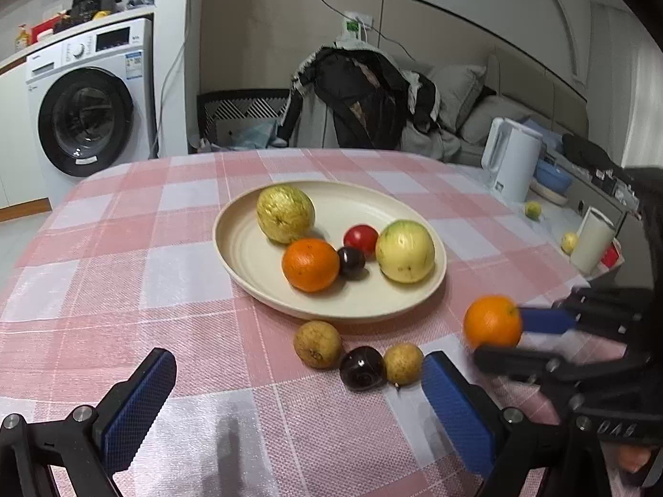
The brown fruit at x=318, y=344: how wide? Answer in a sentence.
That'd be about 2.7 centimetres.
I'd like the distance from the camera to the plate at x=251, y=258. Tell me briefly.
Somewhere near 23.8 centimetres.
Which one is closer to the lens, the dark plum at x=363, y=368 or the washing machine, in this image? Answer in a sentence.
The dark plum is closer.
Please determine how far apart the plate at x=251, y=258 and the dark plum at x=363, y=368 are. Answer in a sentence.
My estimate is 13.0 centimetres.
